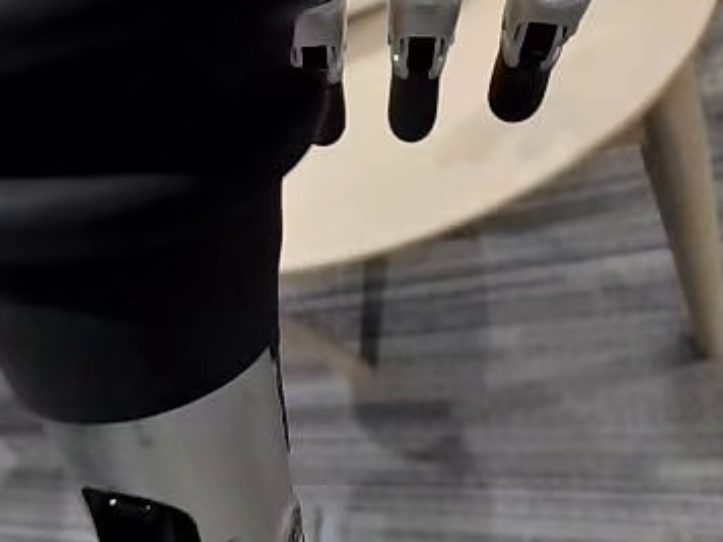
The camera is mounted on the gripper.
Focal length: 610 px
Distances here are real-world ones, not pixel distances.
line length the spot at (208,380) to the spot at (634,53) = 25.0 cm.
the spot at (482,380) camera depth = 67.7 cm.
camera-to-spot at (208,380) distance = 6.9 cm.
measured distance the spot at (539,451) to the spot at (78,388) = 62.3 cm.
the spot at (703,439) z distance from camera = 56.4 cm.
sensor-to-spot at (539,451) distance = 62.2 cm.
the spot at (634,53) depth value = 25.7 cm.
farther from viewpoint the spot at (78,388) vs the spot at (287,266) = The spot at (287,266).
